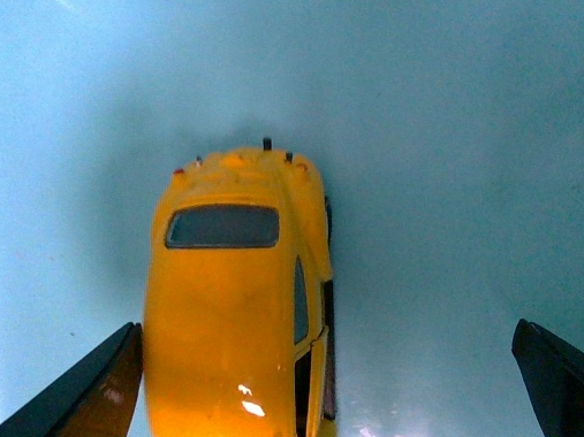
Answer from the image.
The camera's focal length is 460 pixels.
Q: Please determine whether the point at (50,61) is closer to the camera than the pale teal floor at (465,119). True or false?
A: false
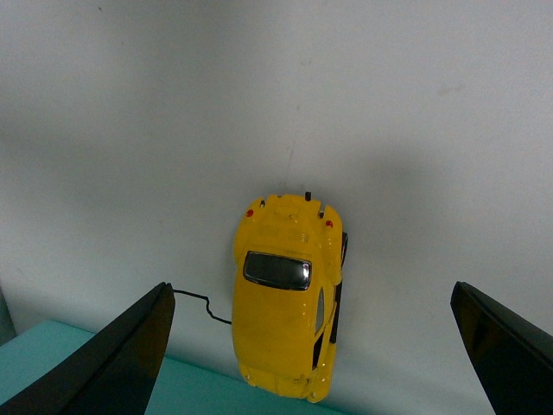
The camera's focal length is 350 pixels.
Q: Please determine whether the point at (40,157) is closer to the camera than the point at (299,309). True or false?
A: false
